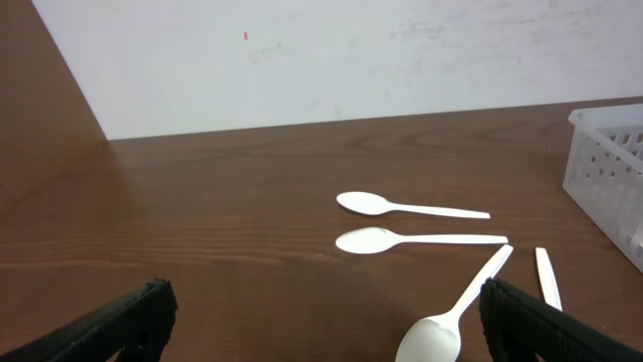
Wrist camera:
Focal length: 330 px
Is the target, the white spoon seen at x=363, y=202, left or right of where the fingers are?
It's right for the white spoon seen at x=363, y=202.
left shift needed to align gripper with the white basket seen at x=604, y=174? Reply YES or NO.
NO
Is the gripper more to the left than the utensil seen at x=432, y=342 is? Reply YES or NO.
YES
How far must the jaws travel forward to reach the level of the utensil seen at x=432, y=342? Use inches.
Close to 3.7 in.
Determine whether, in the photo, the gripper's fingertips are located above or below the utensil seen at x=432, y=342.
In the photo, the gripper's fingertips are above the utensil seen at x=432, y=342.
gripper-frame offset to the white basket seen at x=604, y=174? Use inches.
You'd move 10.2 in to the right, 2.1 in down and 7.8 in forward.
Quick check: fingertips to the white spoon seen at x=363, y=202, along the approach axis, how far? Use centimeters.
It's 26.4 cm.
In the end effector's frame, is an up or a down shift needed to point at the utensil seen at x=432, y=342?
In gripper coordinates, the vertical direction toward the utensil seen at x=432, y=342 is down.
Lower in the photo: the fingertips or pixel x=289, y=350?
Pixel x=289, y=350 is lower in the photo.
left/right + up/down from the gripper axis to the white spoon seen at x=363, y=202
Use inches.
The alignment correction needed for the white spoon seen at x=363, y=202 in the gripper's own frame is 1.8 in to the right and 4.7 in down.
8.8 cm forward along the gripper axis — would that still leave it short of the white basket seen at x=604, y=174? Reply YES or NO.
YES
